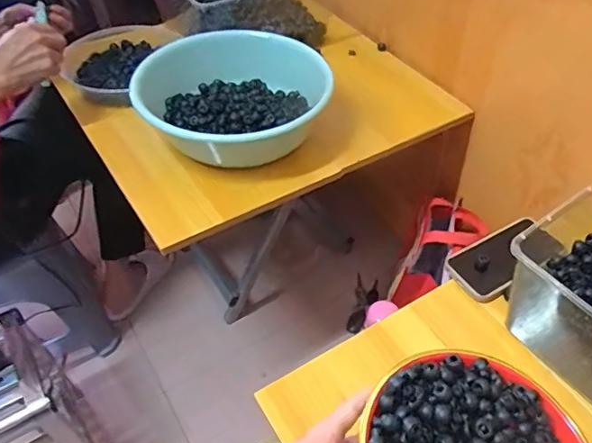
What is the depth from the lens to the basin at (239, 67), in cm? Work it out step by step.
Opposite edges: (129, 95), (333, 95)
True size across the view ≈ 33.0 cm
Apparent size = 333 - 129 = 204 px
Focal length ≈ 510 px
Distance = focal length × true size / apparent size = 510 × 33.0 / 204 = 82.5 cm
